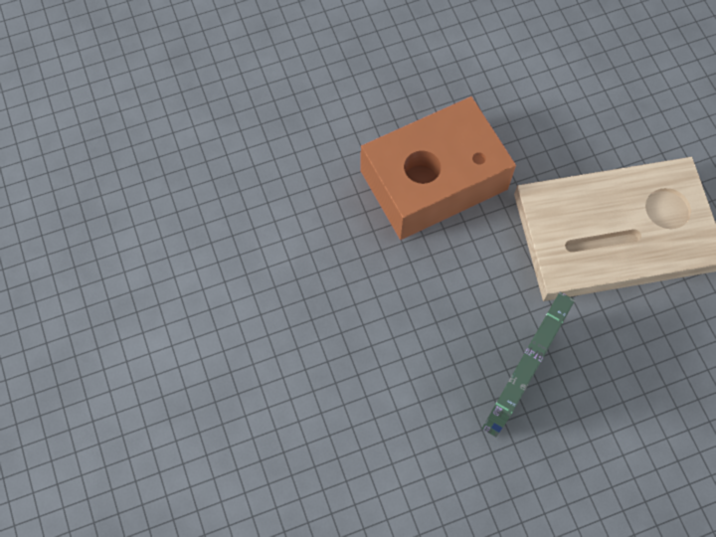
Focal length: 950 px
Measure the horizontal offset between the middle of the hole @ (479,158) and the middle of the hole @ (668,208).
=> 13.0 cm
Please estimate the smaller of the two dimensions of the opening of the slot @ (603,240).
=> 0.9 cm
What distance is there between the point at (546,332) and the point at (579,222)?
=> 10.9 cm
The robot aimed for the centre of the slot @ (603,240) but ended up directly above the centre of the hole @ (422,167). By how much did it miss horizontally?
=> 12.6 cm
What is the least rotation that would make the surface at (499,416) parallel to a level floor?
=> 90 deg
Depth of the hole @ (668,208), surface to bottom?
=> 0.5 cm
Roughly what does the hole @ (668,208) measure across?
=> 3.0 cm
